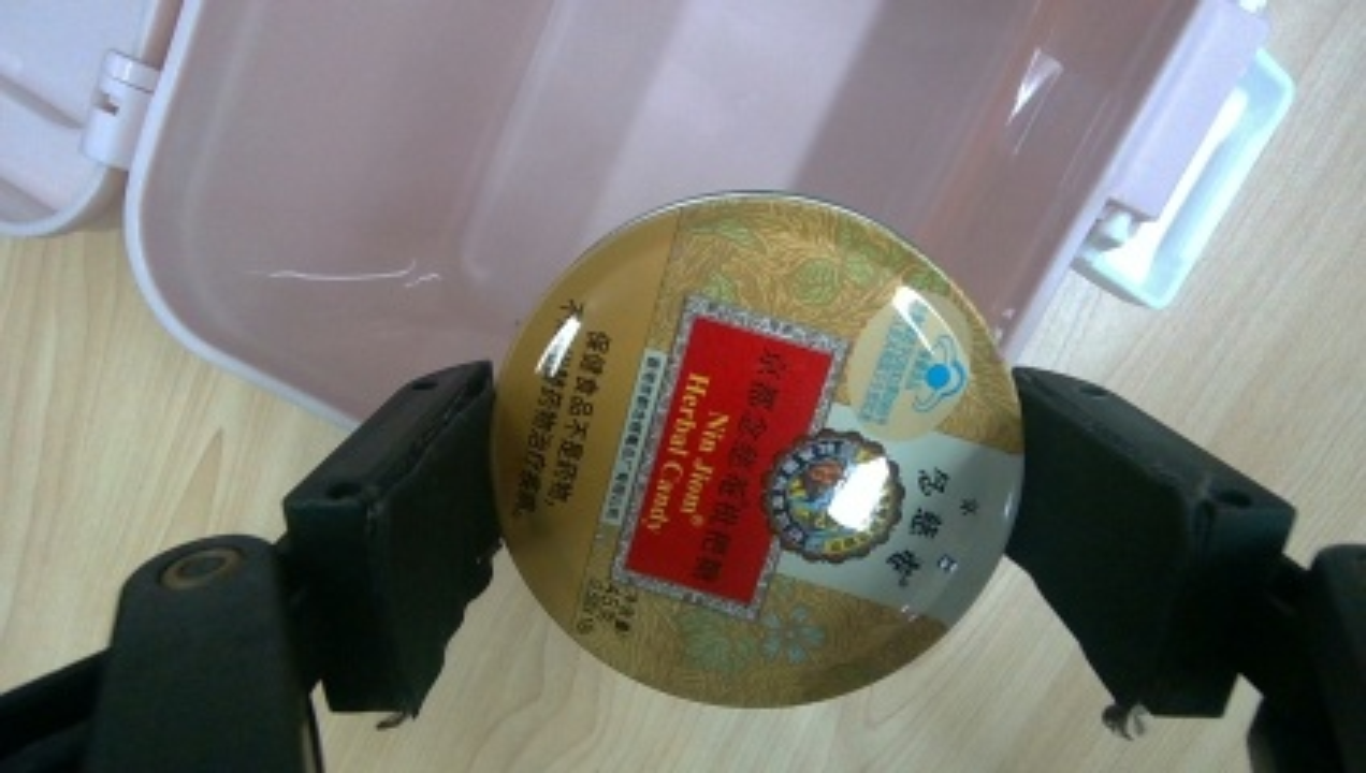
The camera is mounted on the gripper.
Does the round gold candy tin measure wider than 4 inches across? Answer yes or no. no
